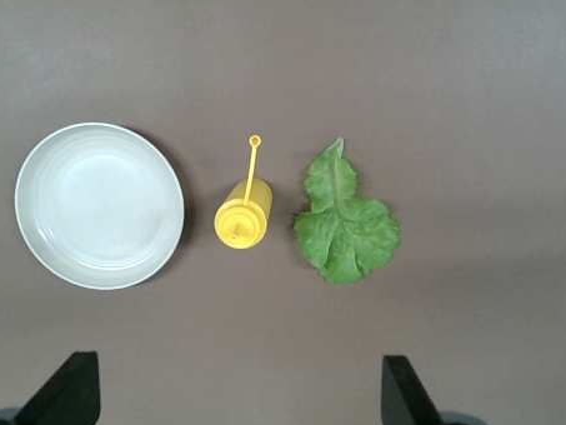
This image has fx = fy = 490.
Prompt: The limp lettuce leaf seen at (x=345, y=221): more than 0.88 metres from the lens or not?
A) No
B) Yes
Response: A

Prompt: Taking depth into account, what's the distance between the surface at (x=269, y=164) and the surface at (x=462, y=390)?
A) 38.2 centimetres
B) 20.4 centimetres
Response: A

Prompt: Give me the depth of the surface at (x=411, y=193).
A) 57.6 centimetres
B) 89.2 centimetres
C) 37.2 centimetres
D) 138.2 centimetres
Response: A

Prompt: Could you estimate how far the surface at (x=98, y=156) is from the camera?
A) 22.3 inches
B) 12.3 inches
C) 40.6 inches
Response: A

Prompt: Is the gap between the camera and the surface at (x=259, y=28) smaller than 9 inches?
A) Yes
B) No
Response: B

